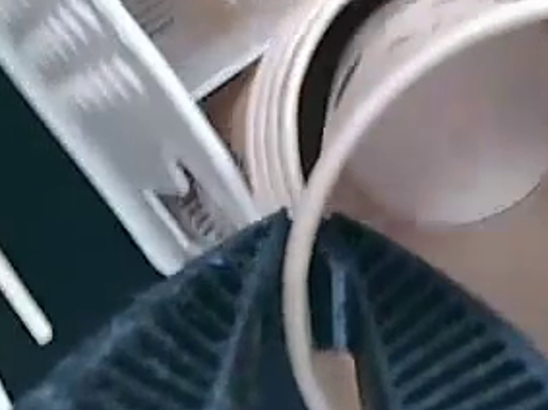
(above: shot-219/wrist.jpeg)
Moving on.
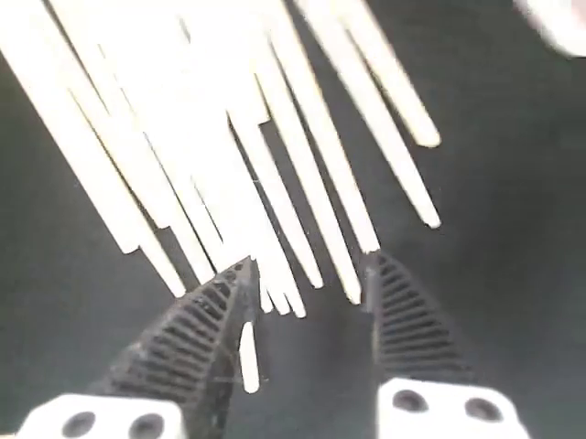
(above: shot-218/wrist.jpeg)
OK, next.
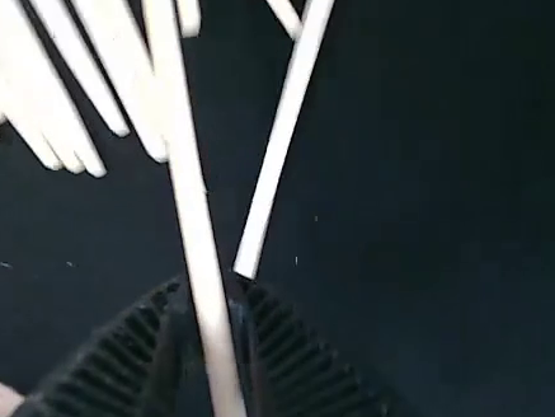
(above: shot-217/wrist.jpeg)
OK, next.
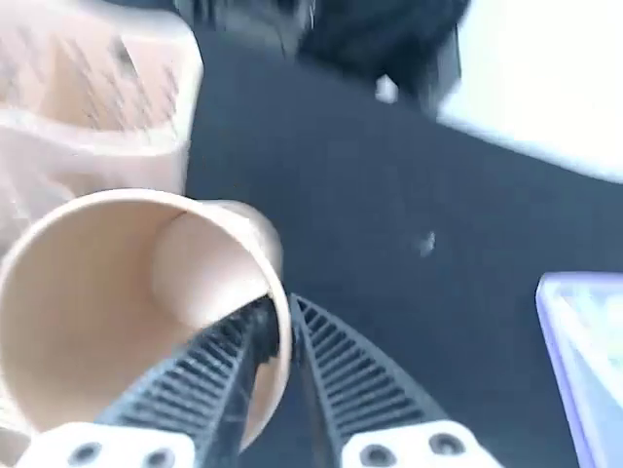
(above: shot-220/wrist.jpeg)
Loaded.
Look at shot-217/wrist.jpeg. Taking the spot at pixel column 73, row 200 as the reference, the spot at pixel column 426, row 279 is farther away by 2.7 centimetres.
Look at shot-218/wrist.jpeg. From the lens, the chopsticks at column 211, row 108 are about 14.5 centimetres away.
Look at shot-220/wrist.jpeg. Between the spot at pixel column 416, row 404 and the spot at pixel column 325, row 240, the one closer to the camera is the spot at pixel column 416, row 404.
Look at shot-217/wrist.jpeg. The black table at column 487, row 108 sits 17.8 centimetres from the camera.
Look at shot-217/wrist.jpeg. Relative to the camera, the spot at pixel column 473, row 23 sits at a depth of 16.9 centimetres.
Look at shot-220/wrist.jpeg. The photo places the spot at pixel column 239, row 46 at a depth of 40.0 centimetres.
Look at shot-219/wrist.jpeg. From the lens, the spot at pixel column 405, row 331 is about 10.7 centimetres away.
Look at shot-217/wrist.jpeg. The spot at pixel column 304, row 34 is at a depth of 16.4 centimetres.
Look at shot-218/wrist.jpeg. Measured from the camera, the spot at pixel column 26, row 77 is 13.9 centimetres away.
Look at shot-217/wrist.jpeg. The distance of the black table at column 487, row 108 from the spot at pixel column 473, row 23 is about 2.6 centimetres.
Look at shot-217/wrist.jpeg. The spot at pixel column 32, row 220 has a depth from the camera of 17.0 centimetres.
